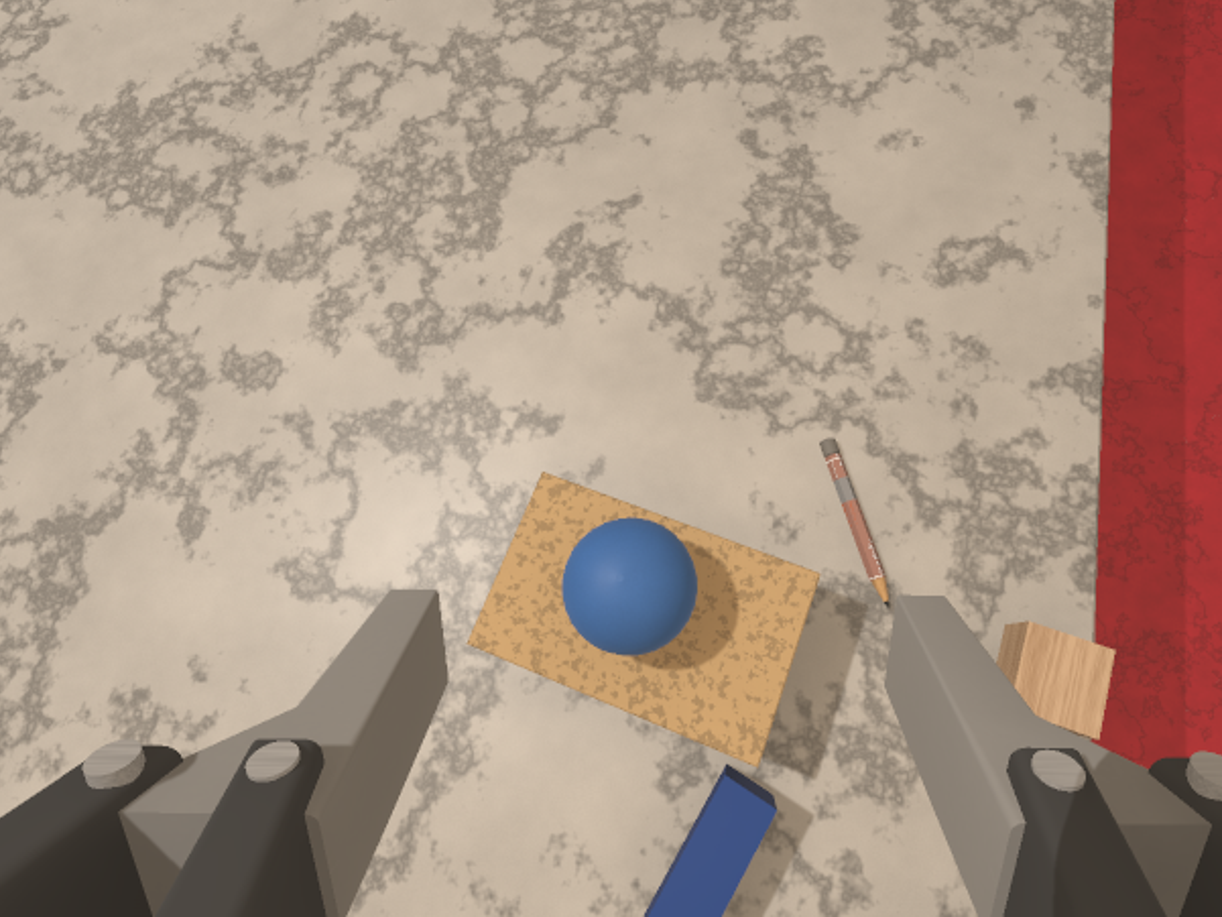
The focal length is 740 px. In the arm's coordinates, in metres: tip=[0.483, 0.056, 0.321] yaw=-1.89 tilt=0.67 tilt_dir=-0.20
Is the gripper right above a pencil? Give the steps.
Pencil: at (854, 517)
Spot straight below the gripper: (715, 656)
Gap right in the image ≈ 0.072 m
Gap up in the image ≈ 0.071 m
Image right, in the arm's axes = (cos(yaw), sin(yaw)) = (cos(-1.89), sin(-1.89)) = (-0.314, -0.949)
Image up, in the arm's axes = (-sin(yaw), cos(yaw)) = (0.949, -0.314)
Move = gap right × image right + gap up × image up = 0.072 × (-0.314, -0.949) + 0.071 × (0.949, -0.314) = (0.045, -0.091) m
Goal = tip + move = (0.483, 0.056) + (0.045, -0.091) = (0.528, -0.035) m
Length of the move = √(0.045² + (-0.091)²) = 0.102 m
Lined up (within 0.02 m)? 0.102 ≥ 0.02, so no
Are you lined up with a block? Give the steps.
Block: at (716, 848)
Spot straight below the gripper: (715, 656)
Gap right in the image ≈ -0.001 m
Gap up in the image ≈ -0.080 m
Image right, in the arm's axes = (cos(yaw), sin(yaw)) = (cos(-1.89), sin(-1.89)) = (-0.314, -0.949)
Image up, in the arm's axes = (-sin(yaw), cos(yaw)) = (0.949, -0.314)
Move = gap right × image right + gap up × image up = -0.001 × (-0.314, -0.949) + (-0.080) × (0.949, -0.314) = (-0.076, 0.026) m
Goal = tip + move = (0.483, 0.056) + (-0.076, 0.026) = (0.407, 0.082) m
Length of the move = √((-0.076)² + 0.026²) = 0.080 m
Lined up (within 0.02 m)? 0.080 ≥ 0.02, so no
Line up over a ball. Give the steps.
Ball: at (629, 586)
Spot straight below the gripper: (715, 656)
Gap right in the image ≈ -0.031 m
Gap up in the image ≈ 0.024 m
Image right, in the arm's axes = (cos(yaw), sin(yaw)) = (cos(-1.89), sin(-1.89)) = (-0.314, -0.949)
Image up, in the arm's axes = (-sin(yaw), cos(yaw)) = (0.949, -0.314)
Move = gap right × image right + gap up × image up = -0.031 × (-0.314, -0.949) + 0.024 × (0.949, -0.314) = (0.033, 0.022) m
Goal = tip + move = (0.483, 0.056) + (0.033, 0.022) = (0.516, 0.078) m
Length of the move = √(0.033² + 0.022²) = 0.040 m
Lined up to begin with (within 0.02 m)? 0.040 ≥ 0.02, so no
